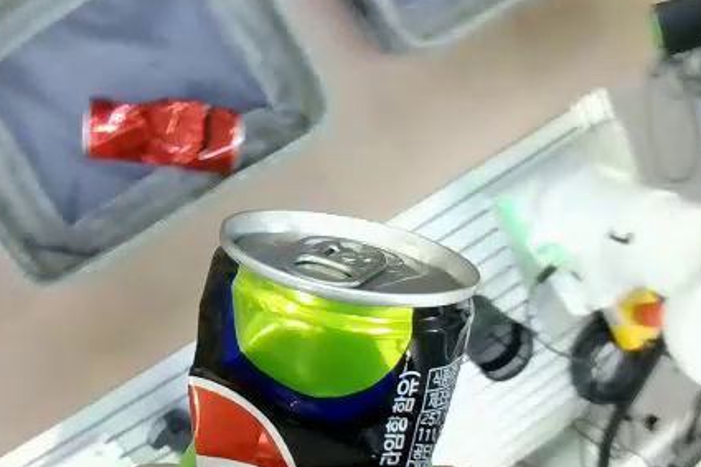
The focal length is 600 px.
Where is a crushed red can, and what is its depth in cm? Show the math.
Pixel: (183, 132)
Edges: (85, 122), (241, 142)
Apparent size = √((241 - 85)² + (142 - 122)²) = 157 px
Real size ≈ 12.7 cm
Depth = focal length × real size / apparent size = 600 × 12.7 / 157 = 48.5 cm
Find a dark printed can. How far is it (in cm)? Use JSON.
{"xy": [337, 317], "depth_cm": 11.0}
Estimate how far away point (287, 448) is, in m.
0.116
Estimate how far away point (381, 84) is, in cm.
53.1
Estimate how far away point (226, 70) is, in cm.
50.7
